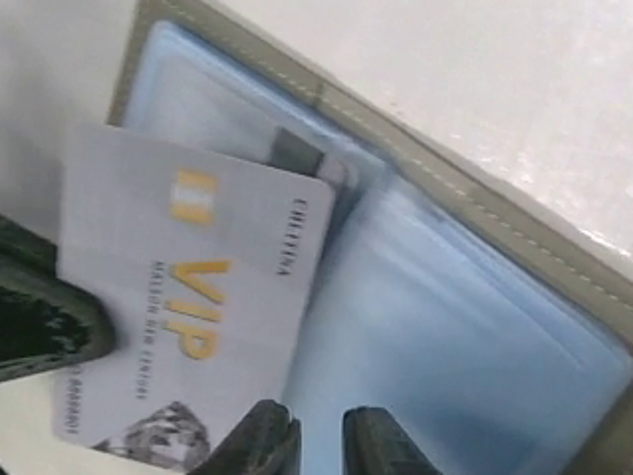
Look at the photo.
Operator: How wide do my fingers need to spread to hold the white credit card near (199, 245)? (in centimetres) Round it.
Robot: 5
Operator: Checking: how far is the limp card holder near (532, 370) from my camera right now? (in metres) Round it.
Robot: 0.15
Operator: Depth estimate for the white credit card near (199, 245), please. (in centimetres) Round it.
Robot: 17
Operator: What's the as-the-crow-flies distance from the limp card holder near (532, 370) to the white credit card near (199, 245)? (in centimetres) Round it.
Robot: 8
